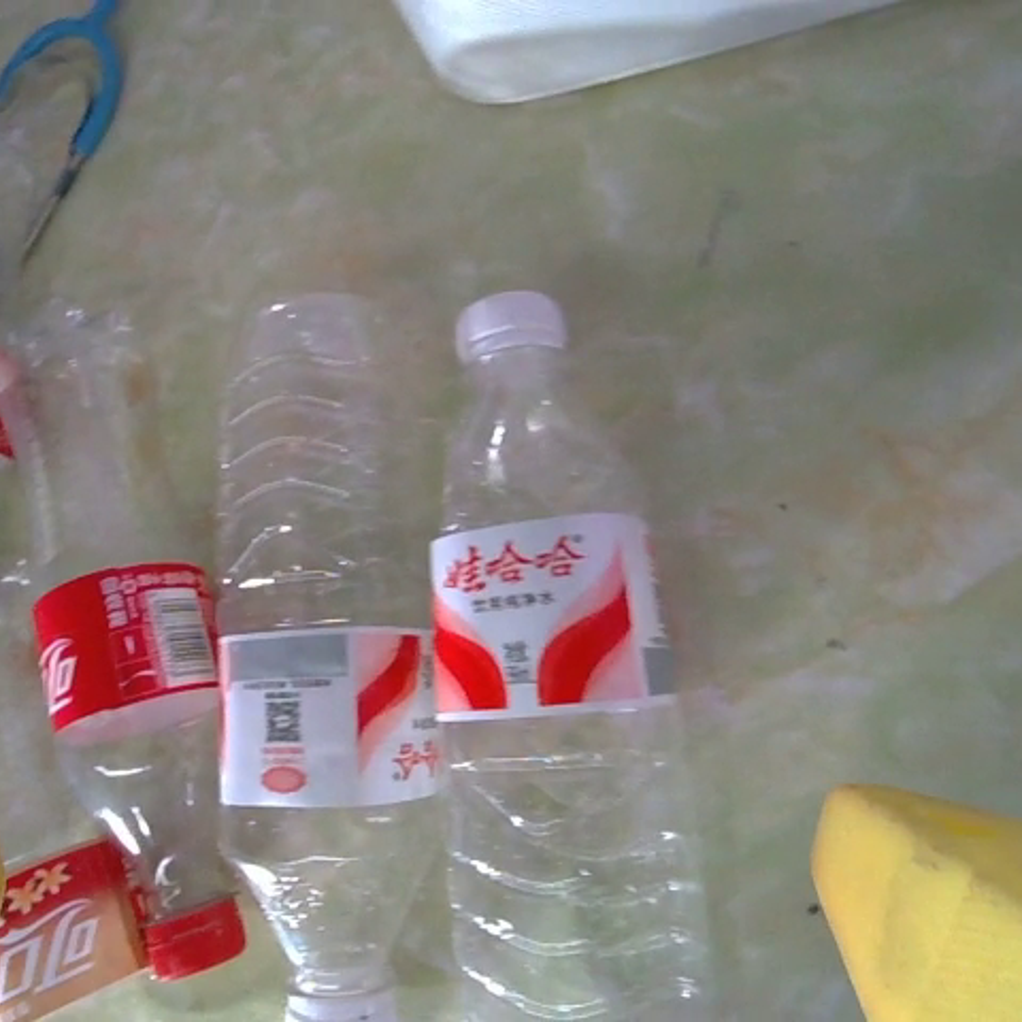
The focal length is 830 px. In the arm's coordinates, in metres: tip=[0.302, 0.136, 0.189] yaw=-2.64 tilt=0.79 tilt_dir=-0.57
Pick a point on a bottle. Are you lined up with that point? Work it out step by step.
Bottle: pixel (575, 871)
Where the gripper would land, going straight down: (633, 766)
Gap right in the picture ≈ -0.016 m
Gap up in the picture ≈ -0.024 m
Picture right, in the arm's axes = (cos(yaw), sin(yaw)) = (cos(-2.64), sin(-2.64)) = (-0.877, -0.481)
Picture up, in the arm's axes = (-sin(yaw), cos(yaw)) = (0.481, -0.877)
Move = gap right * picture right + gap up * picture up = -0.016 * (-0.877, -0.481) + (-0.024) * (0.481, -0.877) = (0.002, 0.029) m
New position = tip + move = (0.302, 0.136) + (0.002, 0.029) = (0.304, 0.165) m
Length of the move = sqrt(0.002^2 + 0.029^2) = 0.029 m
Lined up (within 0.02 m)? 0.029 >= 0.02, so no
